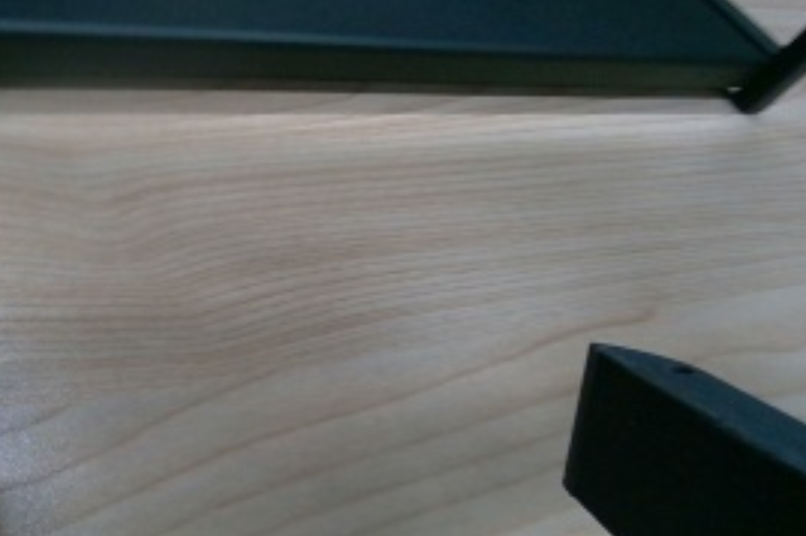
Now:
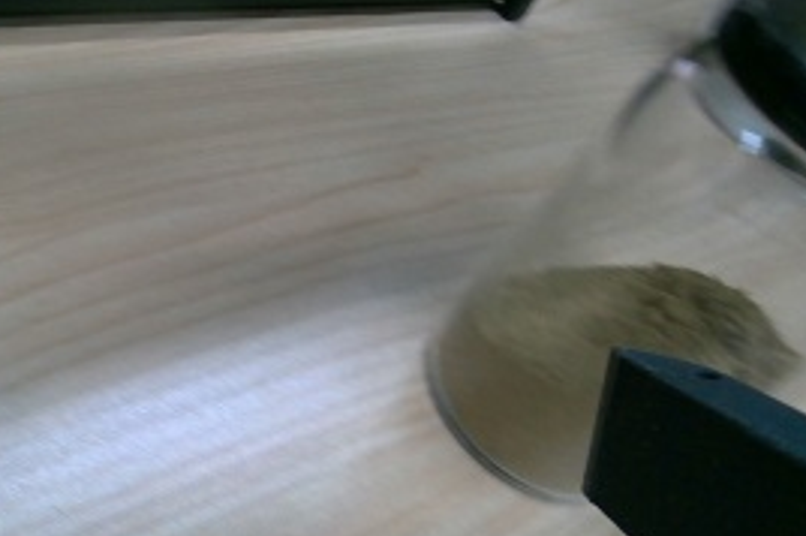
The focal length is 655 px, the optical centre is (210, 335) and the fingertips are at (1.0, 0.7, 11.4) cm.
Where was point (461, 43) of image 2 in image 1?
[693, 140]
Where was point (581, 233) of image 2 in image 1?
out of view
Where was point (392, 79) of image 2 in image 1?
[609, 184]
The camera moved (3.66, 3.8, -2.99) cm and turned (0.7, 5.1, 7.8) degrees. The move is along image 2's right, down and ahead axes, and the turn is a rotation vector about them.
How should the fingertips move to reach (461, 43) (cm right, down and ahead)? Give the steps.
Match in image 1: (693, 140)
Lens distortion: small
Without the rotation = (693, 140) rotated by (-0.7, -5.1, -7.8) degrees = (579, 103)
Shift in x = 579 - 461 = 118 px
Pixels from centre = 579 - 210 = 369 px
Depth = (focal length * move right - pixels from centre * move ahead) / shift = (655 * 3.66 - 369 * (-2.99)) / 118 = (2397.3 - (-1103.31)) / 118 = 3500.61 / 118 = 29.7 cm
Right of the camera = (x - centre x) * depth / focal length = (461 - 210) * 29.7 / 655 = 11.4 cm
Down from the camera = (y - centre y) * depth / focal length = (43 - 335) * 29.7 / 655 = -13.2 cm
From the fingertips = (right, down, depth) - fingertips = (11.4, -13.2, 29.7) - (1.0, 0.7, 11.4) = (10.4, -13.9, 18.3) cm
Between the fingers? no
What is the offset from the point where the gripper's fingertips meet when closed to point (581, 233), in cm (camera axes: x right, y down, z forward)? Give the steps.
Match in image 1: out of view, so can't triangulate
Depth by eye ≈ 13.0 cm
Right of the camera = (x - centre x) * depth / focal length = (581 - 210) * 13.0 / 655 = 7.4 cm
Down from the camera = (y - centre y) * depth / focal length = (233 - 335) * 13.0 / 655 = -2.0 cm
From the fingertips = (right, down, depth) - fingertips = (7.4, -2.0, 13.0) - (1.0, 0.7, 11.4) = (6.4, -2.7, 1.6) cm
Between the fingers? no
